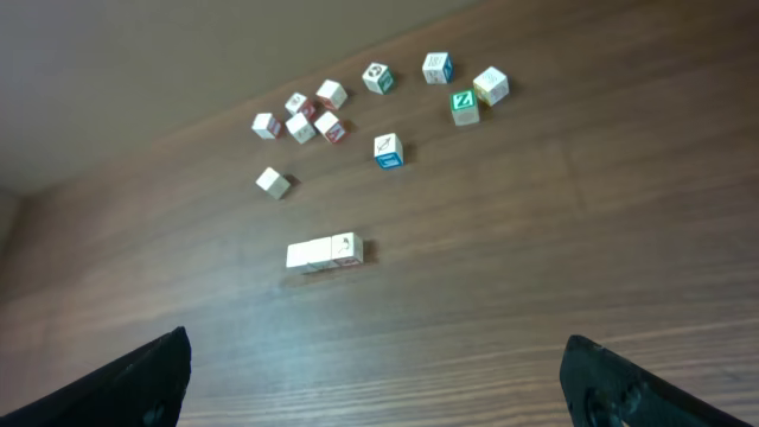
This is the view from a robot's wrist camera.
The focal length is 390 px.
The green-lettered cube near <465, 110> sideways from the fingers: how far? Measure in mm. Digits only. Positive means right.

109

